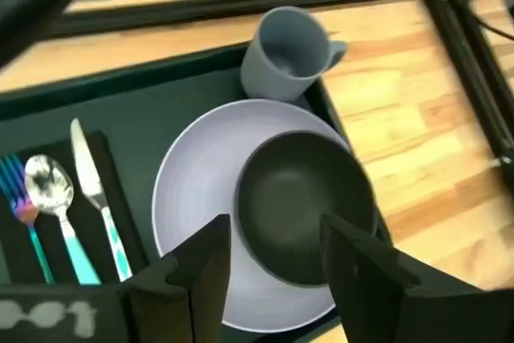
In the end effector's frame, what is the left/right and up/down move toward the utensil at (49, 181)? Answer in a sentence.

You'd move 0.210 m left and 0.054 m down.

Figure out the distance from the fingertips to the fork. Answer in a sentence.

I'd put it at 0.313 m.

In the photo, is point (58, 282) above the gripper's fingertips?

No.

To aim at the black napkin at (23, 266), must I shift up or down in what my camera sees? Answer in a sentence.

That's a move down.

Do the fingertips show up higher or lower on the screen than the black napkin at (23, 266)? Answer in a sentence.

In the 2D image, the fingertips appear higher than the black napkin at (23, 266).

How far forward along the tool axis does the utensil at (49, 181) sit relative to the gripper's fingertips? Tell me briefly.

Roughly 0.184 m.

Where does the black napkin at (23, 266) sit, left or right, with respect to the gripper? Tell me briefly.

Hmm, left.

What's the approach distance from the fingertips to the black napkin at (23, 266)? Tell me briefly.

Roughly 0.144 m.

